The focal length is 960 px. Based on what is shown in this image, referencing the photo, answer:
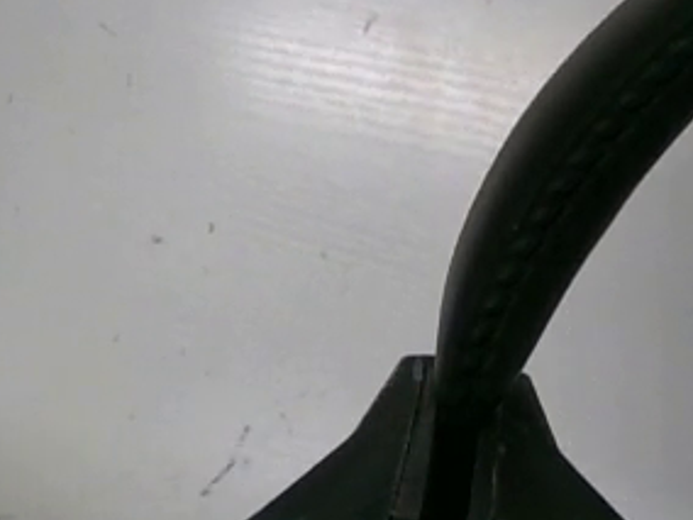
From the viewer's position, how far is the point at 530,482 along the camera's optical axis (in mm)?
94

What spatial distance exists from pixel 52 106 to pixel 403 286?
0.175 metres

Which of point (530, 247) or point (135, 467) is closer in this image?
point (530, 247)

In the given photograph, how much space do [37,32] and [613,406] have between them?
29.5cm

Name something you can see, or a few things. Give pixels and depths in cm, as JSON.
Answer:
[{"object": "headband", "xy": [630, 50], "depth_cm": 9.7}]

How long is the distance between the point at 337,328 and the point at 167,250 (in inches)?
3.28

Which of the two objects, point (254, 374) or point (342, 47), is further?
point (254, 374)

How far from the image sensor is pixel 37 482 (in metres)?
0.471

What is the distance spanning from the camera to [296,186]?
0.415 metres

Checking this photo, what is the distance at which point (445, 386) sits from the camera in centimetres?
11.4

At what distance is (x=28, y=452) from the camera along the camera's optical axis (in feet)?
1.544

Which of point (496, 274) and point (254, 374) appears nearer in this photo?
point (496, 274)

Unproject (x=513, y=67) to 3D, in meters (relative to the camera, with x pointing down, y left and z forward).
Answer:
(-0.077, -0.067, 0.381)

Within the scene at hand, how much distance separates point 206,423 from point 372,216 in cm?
12.2

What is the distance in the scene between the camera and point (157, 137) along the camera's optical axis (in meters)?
0.432

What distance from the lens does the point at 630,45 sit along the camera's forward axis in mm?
98

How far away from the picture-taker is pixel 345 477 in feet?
0.326

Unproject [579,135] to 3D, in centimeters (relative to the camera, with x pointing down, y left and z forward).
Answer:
(-1.3, -2.4, 9.9)
